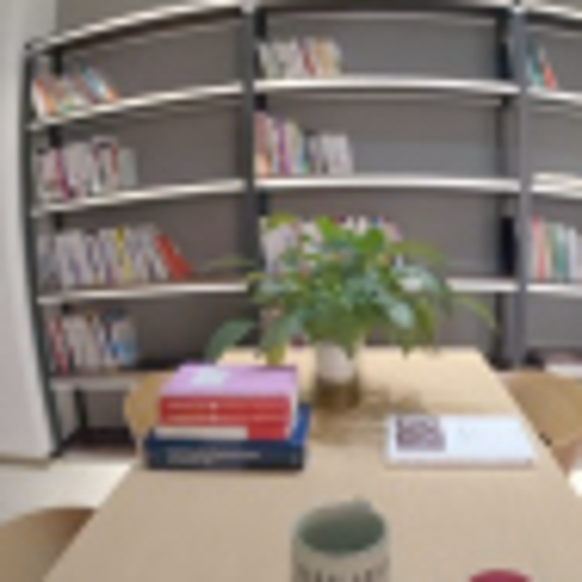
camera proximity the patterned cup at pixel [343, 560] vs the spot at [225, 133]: The patterned cup at pixel [343, 560]
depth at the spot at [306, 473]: 0.78 m
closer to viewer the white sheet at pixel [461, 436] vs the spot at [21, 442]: The white sheet at pixel [461, 436]
